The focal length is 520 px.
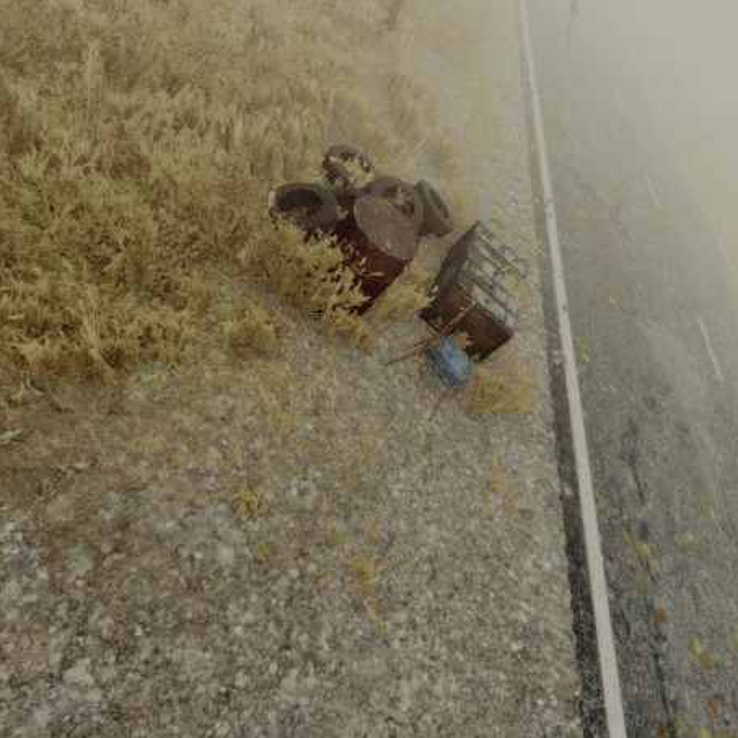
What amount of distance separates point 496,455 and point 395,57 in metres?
5.38

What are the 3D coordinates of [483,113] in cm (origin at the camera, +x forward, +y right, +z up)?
(860, 191, 420)

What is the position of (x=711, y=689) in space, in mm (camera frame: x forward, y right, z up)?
(4144, 2951, -2765)

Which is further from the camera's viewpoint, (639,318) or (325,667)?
(639,318)

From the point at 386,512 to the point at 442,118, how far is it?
19.4 ft

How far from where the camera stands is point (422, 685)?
3130 millimetres

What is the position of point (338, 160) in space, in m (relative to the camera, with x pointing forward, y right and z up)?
(5.25, -0.28, 2.04)

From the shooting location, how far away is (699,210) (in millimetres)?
14086

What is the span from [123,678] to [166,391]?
1573mm

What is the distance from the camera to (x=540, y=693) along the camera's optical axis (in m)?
3.50

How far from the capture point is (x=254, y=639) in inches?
110

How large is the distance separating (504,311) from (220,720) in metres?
3.81

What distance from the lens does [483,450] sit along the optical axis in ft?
14.8

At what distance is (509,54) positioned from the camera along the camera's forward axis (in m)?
11.5

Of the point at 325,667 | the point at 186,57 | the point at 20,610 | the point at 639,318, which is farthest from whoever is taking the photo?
the point at 639,318

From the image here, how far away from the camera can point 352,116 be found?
5.83 m

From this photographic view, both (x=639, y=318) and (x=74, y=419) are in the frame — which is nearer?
(x=74, y=419)

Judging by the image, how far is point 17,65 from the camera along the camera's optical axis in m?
4.24

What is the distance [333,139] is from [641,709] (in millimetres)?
6012

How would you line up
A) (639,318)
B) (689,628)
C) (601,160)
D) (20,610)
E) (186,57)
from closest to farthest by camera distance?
(20,610), (689,628), (186,57), (639,318), (601,160)

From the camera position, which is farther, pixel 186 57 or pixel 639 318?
pixel 639 318

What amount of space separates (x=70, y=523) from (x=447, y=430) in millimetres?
2738

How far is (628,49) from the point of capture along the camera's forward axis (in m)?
22.5
